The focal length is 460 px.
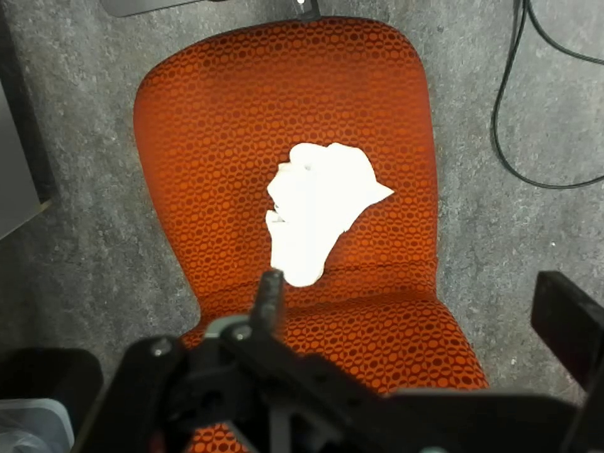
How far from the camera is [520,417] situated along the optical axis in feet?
0.288

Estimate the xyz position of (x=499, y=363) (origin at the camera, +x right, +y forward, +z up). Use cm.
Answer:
(67.6, 155.9, -47.1)

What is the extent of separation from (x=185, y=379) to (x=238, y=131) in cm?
70.6

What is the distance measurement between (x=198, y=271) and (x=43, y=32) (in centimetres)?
88.5

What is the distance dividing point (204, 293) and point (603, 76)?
1.114 m

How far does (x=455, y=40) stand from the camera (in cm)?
114.3

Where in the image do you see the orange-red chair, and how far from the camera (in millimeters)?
(208,189), 826 millimeters

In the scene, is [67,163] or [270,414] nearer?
[270,414]

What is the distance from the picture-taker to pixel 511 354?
5.052 feet

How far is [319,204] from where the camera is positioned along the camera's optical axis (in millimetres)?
761

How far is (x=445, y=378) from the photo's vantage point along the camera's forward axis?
59.5cm

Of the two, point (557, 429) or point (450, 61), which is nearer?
point (557, 429)

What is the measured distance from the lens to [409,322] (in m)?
0.689

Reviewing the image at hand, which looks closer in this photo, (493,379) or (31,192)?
(31,192)

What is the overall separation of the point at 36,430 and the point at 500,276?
1.457m

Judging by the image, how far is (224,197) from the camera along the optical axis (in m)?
0.833

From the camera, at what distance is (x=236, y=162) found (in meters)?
0.804

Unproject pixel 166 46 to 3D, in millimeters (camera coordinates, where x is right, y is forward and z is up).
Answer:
(-366, 1265, 489)
